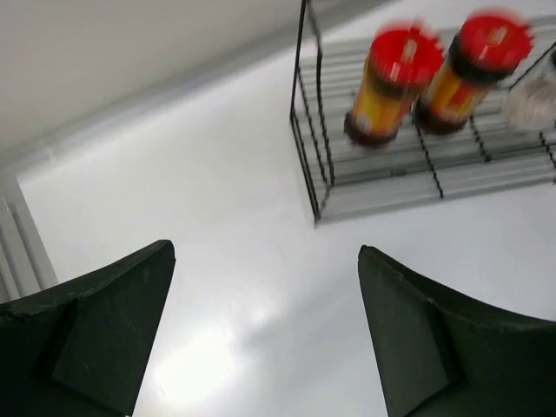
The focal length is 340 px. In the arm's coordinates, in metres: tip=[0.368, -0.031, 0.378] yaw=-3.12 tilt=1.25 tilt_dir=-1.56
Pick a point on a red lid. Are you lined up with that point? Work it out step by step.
Red lid: at (495, 36)
Spot straight below the gripper: (269, 315)
Gap right in the image ≈ 0.217 m
Gap up in the image ≈ 0.238 m
Image right, in the arm's axes = (cos(yaw), sin(yaw)) = (cos(-3.12), sin(-3.12)) = (-1.000, -0.022)
Image up, in the arm's axes = (-sin(yaw), cos(yaw)) = (0.022, -1.000)
Move = gap right × image right + gap up × image up = 0.217 × (-1.000, -0.022) + 0.238 × (0.022, -1.000) = (-0.212, -0.243) m
New position = tip + move = (0.368, -0.031) + (-0.212, -0.243) = (0.156, -0.274) m
Length of the move = √((-0.212)² + (-0.243)²) = 0.322 m
Lined up (within 0.02 m)? 0.322 ≥ 0.02, so no
